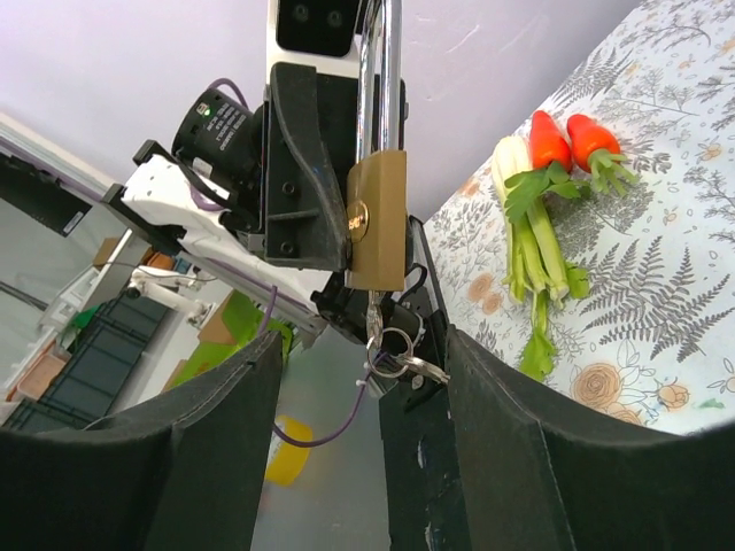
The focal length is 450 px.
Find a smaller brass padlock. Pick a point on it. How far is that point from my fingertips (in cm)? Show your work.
Where the fingertips would meet: pixel (363, 338), depth ~ 14.9 cm
Smaller brass padlock: pixel (376, 180), depth ~ 14.5 cm
Ahead = object depth - fingertip depth = 14.5 - 14.9 = -0.4 cm
Right of the fingertips ~ 0.4 cm
Down from the fingertips ~ -5.1 cm
Distance = sqrt(ahead**2 + right**2 + down**2) = sqrt((-0.4)**2 + 0.4**2 + (-5.1)**2) = 5.1 cm
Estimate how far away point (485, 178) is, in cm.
69.3
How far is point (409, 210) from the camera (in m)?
0.83
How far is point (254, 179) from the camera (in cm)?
30.3
